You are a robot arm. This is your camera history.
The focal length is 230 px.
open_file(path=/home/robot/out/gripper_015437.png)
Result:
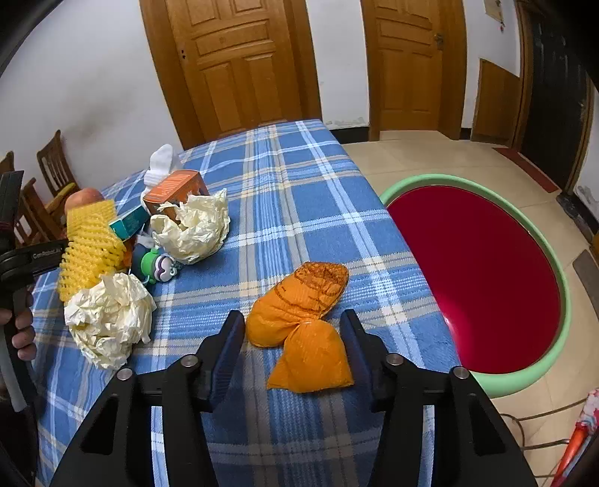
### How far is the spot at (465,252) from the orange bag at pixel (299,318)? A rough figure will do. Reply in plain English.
In the real scene, the spot at (465,252) and the orange bag at pixel (299,318) are separated by 30 cm, point to point.

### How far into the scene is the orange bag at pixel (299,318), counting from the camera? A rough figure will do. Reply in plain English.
From the lens, the orange bag at pixel (299,318) is about 11 cm away.

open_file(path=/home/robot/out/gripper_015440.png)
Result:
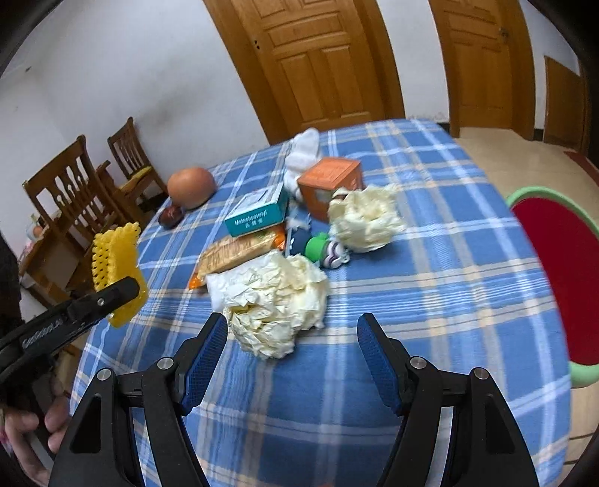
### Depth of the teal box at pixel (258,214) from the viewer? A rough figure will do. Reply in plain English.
The distance between the lens and the teal box at pixel (258,214) is 19 cm.

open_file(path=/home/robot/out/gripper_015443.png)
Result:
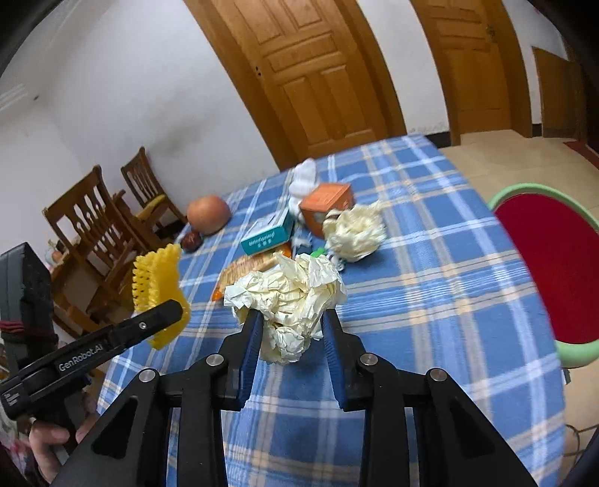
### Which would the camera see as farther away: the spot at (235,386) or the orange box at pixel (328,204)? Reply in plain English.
Of the spot at (235,386) and the orange box at pixel (328,204), the one with the larger depth is the orange box at pixel (328,204).

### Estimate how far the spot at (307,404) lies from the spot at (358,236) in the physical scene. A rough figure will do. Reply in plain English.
The segment joining the spot at (358,236) and the spot at (307,404) has a length of 14 cm.

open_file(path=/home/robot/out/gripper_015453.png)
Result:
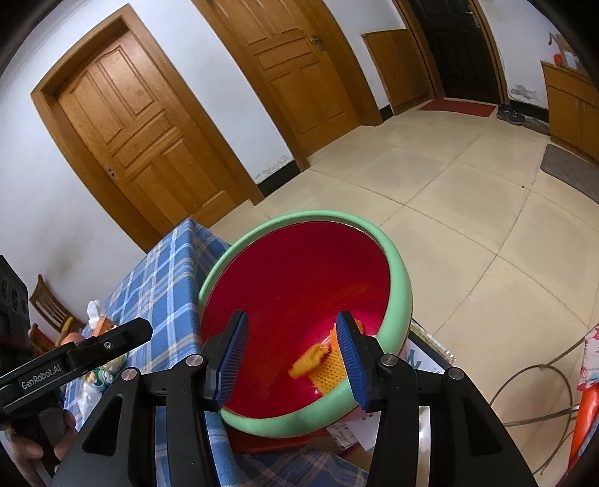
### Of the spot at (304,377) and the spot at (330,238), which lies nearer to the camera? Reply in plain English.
Between the spot at (330,238) and the spot at (304,377), the nearer to the camera turns out to be the spot at (330,238).

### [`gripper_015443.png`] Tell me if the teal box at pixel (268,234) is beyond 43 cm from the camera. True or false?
False.

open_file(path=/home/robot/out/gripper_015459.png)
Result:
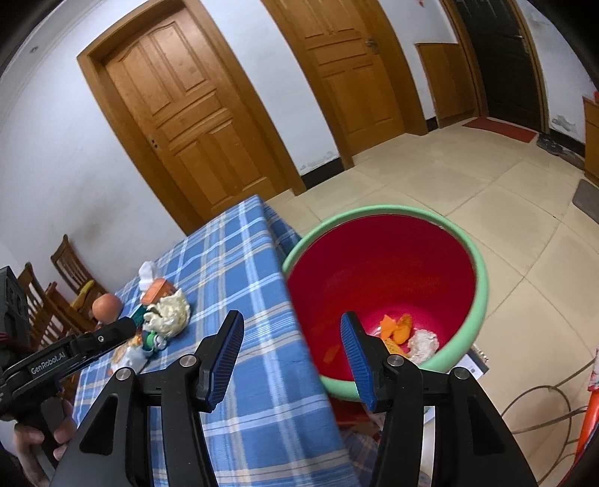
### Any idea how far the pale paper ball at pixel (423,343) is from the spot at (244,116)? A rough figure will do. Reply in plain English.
The distance of the pale paper ball at pixel (423,343) from the spot at (244,116) is about 177 cm.

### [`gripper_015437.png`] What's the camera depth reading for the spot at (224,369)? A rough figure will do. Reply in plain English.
Looking through the camera, the spot at (224,369) is about 8 cm away.

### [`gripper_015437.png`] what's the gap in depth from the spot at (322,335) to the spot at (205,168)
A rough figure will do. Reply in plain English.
Relative to the spot at (322,335), the spot at (205,168) is further back by 18 cm.

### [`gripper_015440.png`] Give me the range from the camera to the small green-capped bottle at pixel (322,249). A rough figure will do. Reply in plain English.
The small green-capped bottle at pixel (322,249) is at a depth of 17 cm.

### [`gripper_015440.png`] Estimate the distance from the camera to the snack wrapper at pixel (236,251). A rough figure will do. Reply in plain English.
The camera is separated from the snack wrapper at pixel (236,251) by 20 cm.

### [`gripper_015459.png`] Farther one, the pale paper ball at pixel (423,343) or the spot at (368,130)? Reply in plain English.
Comparing the spot at (368,130) and the pale paper ball at pixel (423,343), the more distant object is the spot at (368,130).

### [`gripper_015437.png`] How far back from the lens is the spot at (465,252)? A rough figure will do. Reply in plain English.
From where the picture was taken, the spot at (465,252) is about 27 cm away.

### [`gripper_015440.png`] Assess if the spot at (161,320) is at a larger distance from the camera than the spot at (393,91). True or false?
False.

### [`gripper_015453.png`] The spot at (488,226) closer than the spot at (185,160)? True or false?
True.

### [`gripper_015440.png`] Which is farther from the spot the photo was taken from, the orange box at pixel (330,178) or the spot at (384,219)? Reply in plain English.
Ranking the orange box at pixel (330,178) and the spot at (384,219) by depth, the farther comes out as the orange box at pixel (330,178).

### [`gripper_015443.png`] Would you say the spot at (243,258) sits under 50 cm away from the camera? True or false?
True.

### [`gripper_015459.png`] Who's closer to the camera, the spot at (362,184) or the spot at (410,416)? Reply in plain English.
Of the spot at (362,184) and the spot at (410,416), the shallower in depth is the spot at (410,416).

